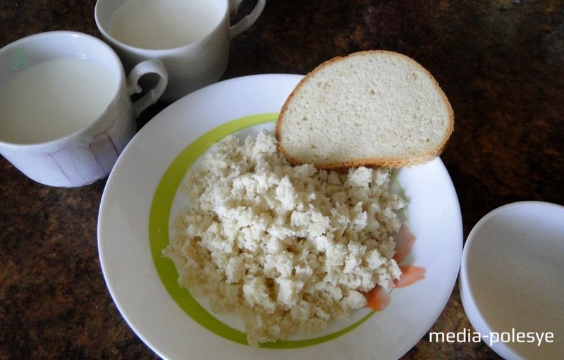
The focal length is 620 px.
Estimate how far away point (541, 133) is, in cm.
44.8
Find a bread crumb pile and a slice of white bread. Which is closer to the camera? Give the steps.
Bread crumb pile: at (283, 238), depth ≈ 36.0 cm
Slice of white bread: at (365, 113), depth ≈ 40.5 cm
Depths: 36.0 < 40.5
Closer: bread crumb pile
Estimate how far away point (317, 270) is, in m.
0.363
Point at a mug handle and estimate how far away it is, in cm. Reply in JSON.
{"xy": [153, 91], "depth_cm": 40.3}
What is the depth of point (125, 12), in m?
0.431
